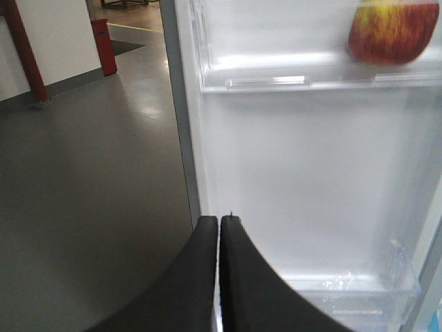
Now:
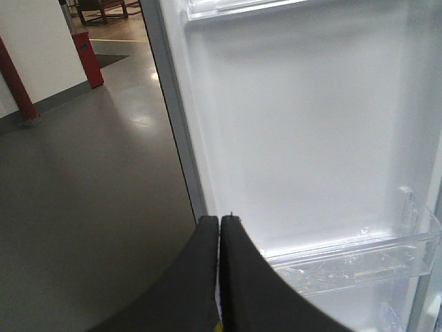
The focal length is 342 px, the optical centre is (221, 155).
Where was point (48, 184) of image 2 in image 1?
[53, 169]
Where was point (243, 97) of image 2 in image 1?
[249, 146]
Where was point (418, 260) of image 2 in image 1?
[396, 311]
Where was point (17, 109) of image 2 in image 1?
[28, 90]
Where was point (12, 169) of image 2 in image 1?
[20, 149]
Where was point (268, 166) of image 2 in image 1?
[266, 208]
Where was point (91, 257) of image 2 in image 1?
[88, 248]
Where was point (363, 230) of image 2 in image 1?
[349, 272]
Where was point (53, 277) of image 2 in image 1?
[50, 264]
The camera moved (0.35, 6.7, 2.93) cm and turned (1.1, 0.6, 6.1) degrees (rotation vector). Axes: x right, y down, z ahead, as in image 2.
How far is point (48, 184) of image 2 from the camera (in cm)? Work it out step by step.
In image 1: (53, 169)
Lens distortion: small
With the camera's turn undone = (53, 169) rotated by (-1.1, -0.6, -6.1) degrees = (51, 194)
Parallax in y = 194 - 184 = 10 px
Pixels from centre = 194 - 155 = 39 px
Depth = (focal length * move down - pixels from centre * move ahead) / parallax = (342 * 6.7 - 39 * 2.93) / 10 = (2291.4 - 114.27) / 10 = 2177.13 / 10 = 217.7 cm
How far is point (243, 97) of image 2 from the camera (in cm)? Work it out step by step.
In image 1: (249, 146)
Lens distortion: small
With the camera's turn undone = (249, 146) rotated by (-1.1, -0.6, -6.1) degrees = (245, 150)
Parallax in y = 150 - 97 = 53 px
Pixels from centre = 150 - 155 = -5 px
Depth = (focal length * move down - pixels from centre * move ahead) / parallax = (342 * 6.7 - (-5) * 2.93) / 53 = (2291.4 - (-14.65)) / 53 = 2306.05 / 53 = 43.5 cm
